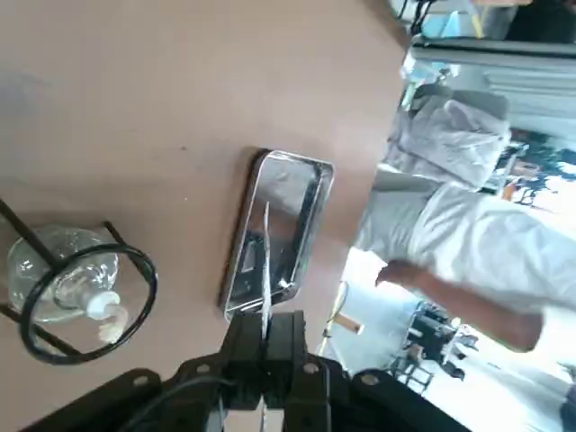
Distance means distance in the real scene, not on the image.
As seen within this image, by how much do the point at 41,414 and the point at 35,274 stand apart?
6.91 inches

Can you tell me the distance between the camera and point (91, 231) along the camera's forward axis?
321 mm

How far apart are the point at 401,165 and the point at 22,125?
1631 millimetres

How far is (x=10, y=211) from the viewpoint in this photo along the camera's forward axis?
0.214m

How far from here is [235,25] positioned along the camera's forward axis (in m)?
0.375

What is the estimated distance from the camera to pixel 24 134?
0.847 ft

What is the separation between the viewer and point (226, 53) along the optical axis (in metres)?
0.378

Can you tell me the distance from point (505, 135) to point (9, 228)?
5.851ft

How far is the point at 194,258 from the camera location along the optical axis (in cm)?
44.3

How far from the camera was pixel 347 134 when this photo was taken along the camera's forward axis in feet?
2.144

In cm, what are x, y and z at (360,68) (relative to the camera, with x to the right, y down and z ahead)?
(12.3, -26.6, 61.1)

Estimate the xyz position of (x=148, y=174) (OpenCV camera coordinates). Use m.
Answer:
(-0.144, -0.046, 0.351)

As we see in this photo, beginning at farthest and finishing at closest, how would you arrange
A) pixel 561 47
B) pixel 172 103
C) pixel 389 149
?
pixel 389 149 → pixel 561 47 → pixel 172 103

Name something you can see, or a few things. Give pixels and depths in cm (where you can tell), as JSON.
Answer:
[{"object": "grey mesh", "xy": [265, 260]}, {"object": "tabletop", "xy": [136, 109], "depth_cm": 31.9}, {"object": "steel tray", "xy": [311, 180], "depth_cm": 60.4}, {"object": "clear glass burner", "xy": [63, 275]}, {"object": "black wire ring stand", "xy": [86, 301]}]

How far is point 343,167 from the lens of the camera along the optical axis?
685 mm

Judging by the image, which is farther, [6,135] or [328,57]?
[328,57]

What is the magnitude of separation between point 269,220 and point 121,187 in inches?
9.83

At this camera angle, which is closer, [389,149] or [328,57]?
[328,57]
